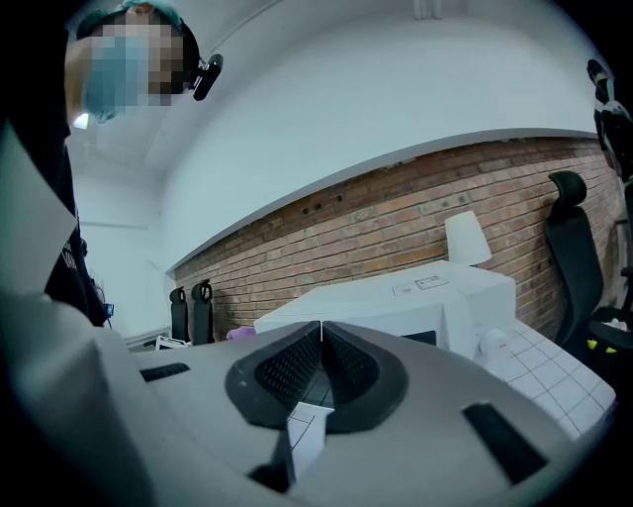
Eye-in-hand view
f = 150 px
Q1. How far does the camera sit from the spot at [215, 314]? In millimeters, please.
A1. Close to 1171 millimeters.

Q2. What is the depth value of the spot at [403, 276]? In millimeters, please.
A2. The spot at [403, 276] sits about 333 millimeters away.

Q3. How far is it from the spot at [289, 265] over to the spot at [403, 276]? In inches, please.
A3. Best guess: 24.2 inches.

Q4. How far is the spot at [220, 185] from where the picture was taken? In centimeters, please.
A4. It's about 89.7 centimeters away.

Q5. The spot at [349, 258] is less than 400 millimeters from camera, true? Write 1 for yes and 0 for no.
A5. 0

